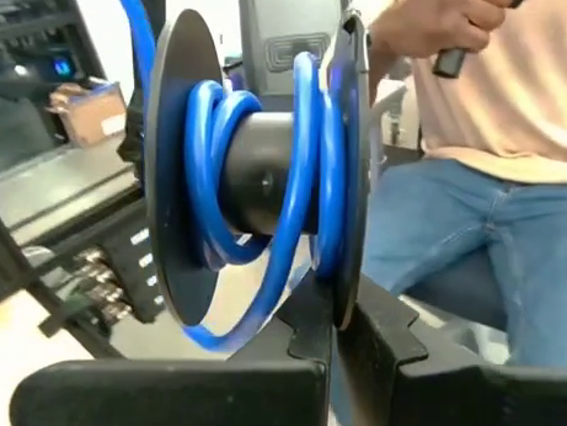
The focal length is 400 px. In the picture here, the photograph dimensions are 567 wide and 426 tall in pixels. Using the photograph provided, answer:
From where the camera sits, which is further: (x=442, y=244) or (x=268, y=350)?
(x=442, y=244)

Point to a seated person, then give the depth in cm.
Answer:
(515,175), 68.8 cm

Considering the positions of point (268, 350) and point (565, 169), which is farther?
point (565, 169)

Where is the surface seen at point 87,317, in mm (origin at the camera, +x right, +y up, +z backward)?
(-233, -124, -471)

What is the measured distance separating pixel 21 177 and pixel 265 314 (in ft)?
9.563

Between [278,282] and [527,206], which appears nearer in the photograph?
[278,282]

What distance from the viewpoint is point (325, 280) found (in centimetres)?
8.9

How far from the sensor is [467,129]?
0.709 metres

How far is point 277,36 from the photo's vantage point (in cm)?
171.7

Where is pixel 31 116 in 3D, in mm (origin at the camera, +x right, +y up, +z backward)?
(-1848, 707, -2901)

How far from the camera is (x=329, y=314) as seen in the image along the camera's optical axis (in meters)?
0.074

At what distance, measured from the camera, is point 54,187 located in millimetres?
2293

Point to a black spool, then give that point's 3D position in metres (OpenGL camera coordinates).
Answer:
[251,175], at (-0.008, 0.010, -0.102)

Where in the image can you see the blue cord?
(217, 163)

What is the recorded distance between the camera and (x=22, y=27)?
268.5 cm

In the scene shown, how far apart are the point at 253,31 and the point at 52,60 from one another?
76.19 inches

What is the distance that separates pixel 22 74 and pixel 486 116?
10.350 feet

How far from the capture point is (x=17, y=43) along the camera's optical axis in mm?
2714

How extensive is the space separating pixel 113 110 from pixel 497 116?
2.489 meters

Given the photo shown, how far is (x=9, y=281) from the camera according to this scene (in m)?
0.505
